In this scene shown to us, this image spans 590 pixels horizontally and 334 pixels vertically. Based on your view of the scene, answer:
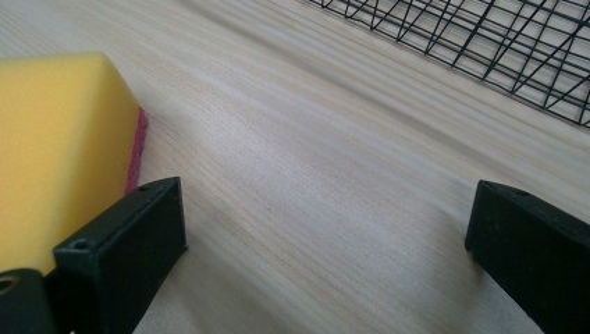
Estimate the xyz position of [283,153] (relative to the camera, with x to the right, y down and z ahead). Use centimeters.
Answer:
(-0.4, -0.5, 11.2)

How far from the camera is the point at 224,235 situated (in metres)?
0.098

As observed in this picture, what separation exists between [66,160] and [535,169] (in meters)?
0.148

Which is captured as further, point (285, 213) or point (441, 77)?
point (441, 77)

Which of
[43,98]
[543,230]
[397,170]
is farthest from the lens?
[397,170]

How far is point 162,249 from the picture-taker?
0.072 metres

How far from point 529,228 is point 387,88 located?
0.078 m

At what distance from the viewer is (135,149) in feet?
0.355

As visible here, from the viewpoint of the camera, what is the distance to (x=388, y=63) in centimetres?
13.3

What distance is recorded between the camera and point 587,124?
0.381ft

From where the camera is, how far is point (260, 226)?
0.100 metres

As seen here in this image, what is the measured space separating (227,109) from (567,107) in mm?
137

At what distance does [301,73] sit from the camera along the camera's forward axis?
0.131 metres

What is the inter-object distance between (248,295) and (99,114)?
0.068 m

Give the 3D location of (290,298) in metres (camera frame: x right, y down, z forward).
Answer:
(-0.001, 0.039, 0.090)

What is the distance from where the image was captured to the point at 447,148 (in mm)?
113

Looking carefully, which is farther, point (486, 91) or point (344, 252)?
point (486, 91)

